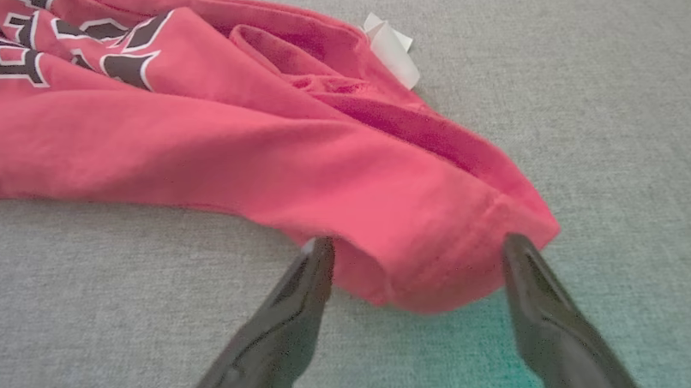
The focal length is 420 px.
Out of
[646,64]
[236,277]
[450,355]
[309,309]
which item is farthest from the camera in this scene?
[646,64]

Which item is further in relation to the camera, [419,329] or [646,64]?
[646,64]

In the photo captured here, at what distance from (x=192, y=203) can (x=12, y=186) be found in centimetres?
7.1

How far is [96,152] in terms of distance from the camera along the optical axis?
0.16m

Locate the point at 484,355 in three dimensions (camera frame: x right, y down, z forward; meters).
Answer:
(0.042, 0.049, 0.122)

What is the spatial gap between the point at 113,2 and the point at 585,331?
25.5 cm

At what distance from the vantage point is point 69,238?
6.69 inches

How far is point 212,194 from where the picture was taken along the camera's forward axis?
15.7cm

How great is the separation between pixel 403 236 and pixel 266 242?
0.07 metres

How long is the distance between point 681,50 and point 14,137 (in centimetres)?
30.4

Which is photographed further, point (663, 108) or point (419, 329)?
point (663, 108)

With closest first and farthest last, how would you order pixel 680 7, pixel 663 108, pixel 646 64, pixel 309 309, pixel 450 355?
pixel 309 309
pixel 450 355
pixel 663 108
pixel 646 64
pixel 680 7

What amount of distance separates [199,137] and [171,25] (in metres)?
0.07

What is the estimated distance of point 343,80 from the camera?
0.554 feet

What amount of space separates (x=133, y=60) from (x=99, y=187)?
55 mm

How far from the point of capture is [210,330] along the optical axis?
140 millimetres

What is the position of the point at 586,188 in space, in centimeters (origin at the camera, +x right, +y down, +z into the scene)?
(9.2, -0.2, 15.1)

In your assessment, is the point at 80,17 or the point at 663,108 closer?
the point at 663,108

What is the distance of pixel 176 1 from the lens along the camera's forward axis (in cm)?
21.5

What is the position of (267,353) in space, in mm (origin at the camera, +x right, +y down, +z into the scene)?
(-13, 28, 76)

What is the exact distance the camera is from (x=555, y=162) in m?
0.16

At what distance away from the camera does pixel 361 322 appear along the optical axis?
13.4 cm

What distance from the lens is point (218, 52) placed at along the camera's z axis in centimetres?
16.9
